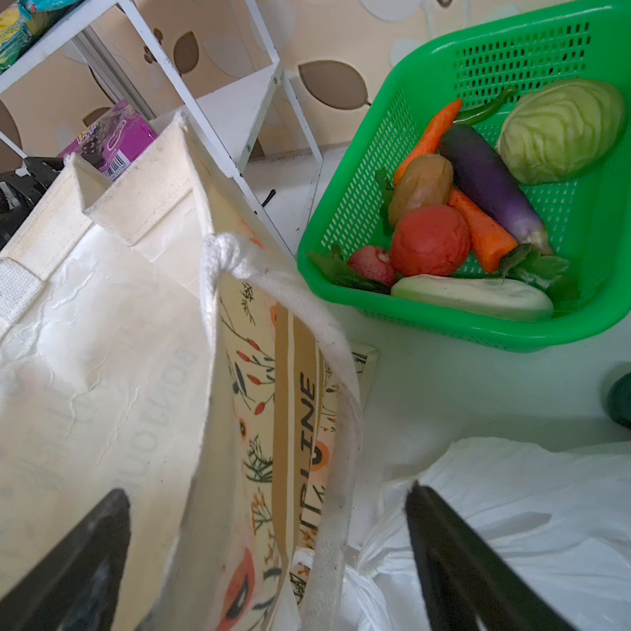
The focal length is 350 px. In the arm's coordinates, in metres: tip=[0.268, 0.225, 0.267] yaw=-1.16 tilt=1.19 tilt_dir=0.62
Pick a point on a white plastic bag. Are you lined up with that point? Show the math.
White plastic bag: at (571, 519)
Where the gripper would land if lowered vertically: (416, 570)
Error right in the image ≈ 0.106 m
Error up in the image ≈ 0.019 m
Image right, in the arm's axes = (cos(yaw), sin(yaw)) = (cos(-1.16), sin(-1.16)) = (0.399, -0.917)
Image up, in the arm's axes = (-sin(yaw), cos(yaw)) = (0.917, 0.399)
Move = error right × image right + error up × image up = 0.106 × (0.399, -0.917) + 0.019 × (0.917, 0.399) = (0.060, -0.090) m
Goal = tip + move = (0.268, 0.225) + (0.060, -0.090) = (0.328, 0.135) m
Distance to move = √(0.060² + (-0.090)²) = 0.108 m
Lined up (within 0.02 m)? 0.108 ≥ 0.02, so no
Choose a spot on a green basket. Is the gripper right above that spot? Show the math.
Green basket: at (353, 219)
Where the gripper would land if lowered vertically: (416, 570)
Error right in the image ≈ 0.021 m (measured parallel to the ground, though from here the point appears left of the landing spot)
Error up in the image ≈ 0.316 m
Image right, in the arm's axes = (cos(yaw), sin(yaw)) = (cos(-1.16), sin(-1.16)) = (0.399, -0.917)
Image up, in the arm's axes = (-sin(yaw), cos(yaw)) = (0.917, 0.399)
Move = error right × image right + error up × image up = 0.021 × (0.399, -0.917) + 0.316 × (0.917, 0.399) = (0.298, 0.107) m
Goal = tip + move = (0.268, 0.225) + (0.298, 0.107) = (0.566, 0.332) m
Distance to move = √(0.298² + 0.107²) = 0.317 m
Lined up (within 0.02 m)? 0.317 ≥ 0.02, so no
